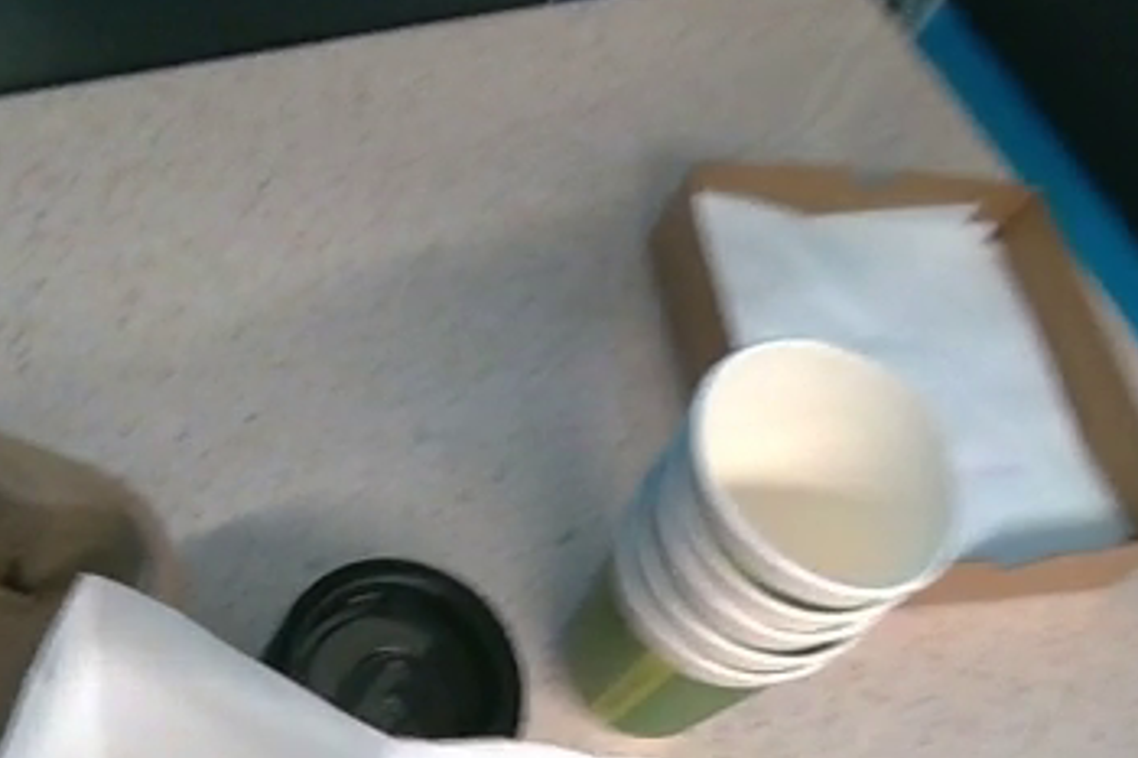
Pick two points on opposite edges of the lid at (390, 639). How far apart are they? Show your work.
Actual size ≈ 8.5 cm
Edge pixels: (303, 593), (521, 710)
Size in pixels = √((521 − 303)² + (710 − 593)²) = 247 px
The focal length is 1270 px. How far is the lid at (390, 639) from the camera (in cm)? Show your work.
Distance = focal length × actual size / size in pixels = 1270 × 8.5 / 247 = 43.7 cm
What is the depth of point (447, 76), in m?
0.64
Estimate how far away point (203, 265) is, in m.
0.54
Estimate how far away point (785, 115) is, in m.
0.72
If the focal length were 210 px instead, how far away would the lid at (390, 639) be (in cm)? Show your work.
Distance = focal length × actual size / size in pixels = 210 × 8.5 / 247 = 7.2 cm
